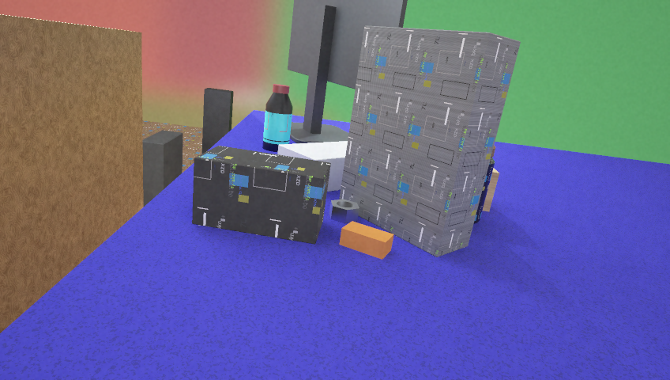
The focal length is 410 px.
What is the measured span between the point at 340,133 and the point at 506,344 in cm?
73.8

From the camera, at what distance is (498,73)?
0.385 meters

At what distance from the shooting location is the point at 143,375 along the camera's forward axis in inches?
8.94

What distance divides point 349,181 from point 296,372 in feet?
0.961

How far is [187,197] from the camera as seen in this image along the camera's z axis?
1.596 ft

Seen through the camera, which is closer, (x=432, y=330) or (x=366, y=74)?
(x=432, y=330)

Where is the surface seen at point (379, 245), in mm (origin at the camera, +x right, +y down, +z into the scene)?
(44, 54, 399)

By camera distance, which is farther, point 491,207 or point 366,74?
point 491,207

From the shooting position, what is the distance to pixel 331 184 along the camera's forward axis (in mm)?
577

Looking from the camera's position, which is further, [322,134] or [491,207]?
[322,134]

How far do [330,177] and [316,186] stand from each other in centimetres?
17.9

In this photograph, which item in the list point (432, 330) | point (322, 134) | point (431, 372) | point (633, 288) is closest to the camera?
point (431, 372)

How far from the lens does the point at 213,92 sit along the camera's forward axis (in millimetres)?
2216

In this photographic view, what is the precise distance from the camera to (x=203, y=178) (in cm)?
40.2

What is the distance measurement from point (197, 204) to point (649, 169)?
1290 millimetres

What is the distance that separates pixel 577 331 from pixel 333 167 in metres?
0.343

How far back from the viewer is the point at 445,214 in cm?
40.8

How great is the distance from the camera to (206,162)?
397mm

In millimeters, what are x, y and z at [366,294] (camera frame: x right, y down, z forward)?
(26, 86, 337)

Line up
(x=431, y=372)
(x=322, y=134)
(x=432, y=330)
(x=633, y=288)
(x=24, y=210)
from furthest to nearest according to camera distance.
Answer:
1. (x=322, y=134)
2. (x=24, y=210)
3. (x=633, y=288)
4. (x=432, y=330)
5. (x=431, y=372)

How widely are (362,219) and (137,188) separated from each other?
0.981m

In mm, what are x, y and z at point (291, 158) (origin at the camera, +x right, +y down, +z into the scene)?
(-47, -34, 445)

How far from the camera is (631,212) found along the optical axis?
69.5 cm
